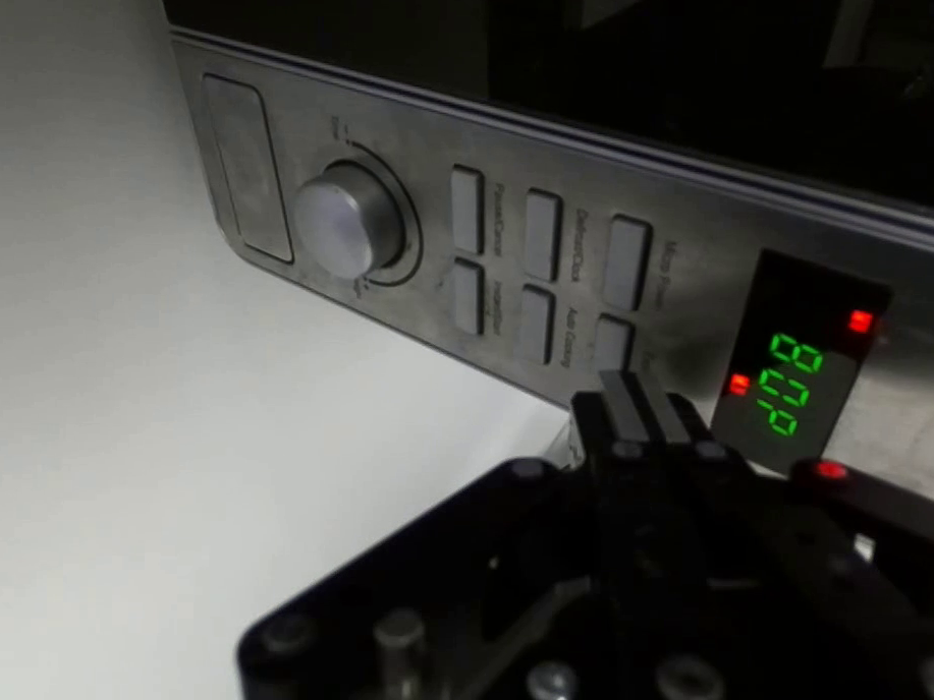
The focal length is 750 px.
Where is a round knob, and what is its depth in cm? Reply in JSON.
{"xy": [346, 210], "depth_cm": 19.6}
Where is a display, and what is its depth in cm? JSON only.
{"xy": [813, 314], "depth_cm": 14.6}
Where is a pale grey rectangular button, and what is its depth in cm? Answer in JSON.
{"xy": [632, 233], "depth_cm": 16.1}
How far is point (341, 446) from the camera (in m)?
0.411
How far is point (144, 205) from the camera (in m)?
0.249
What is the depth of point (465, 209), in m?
0.185
